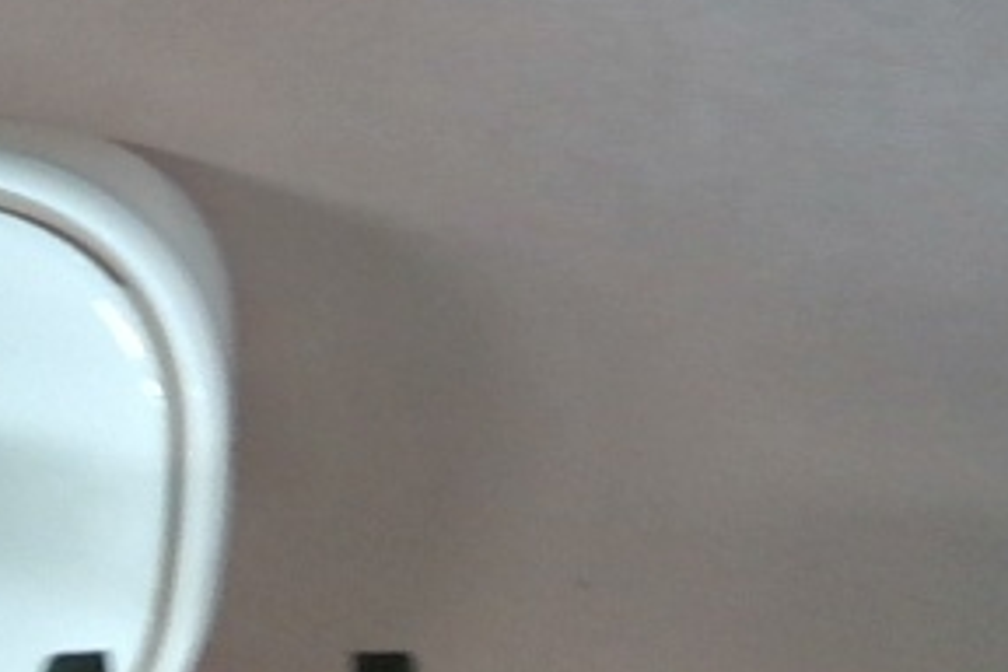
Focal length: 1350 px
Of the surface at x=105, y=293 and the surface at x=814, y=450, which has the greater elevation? surface at x=105, y=293
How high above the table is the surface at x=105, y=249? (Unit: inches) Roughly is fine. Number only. 5
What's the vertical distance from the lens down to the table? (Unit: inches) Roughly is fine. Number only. 15
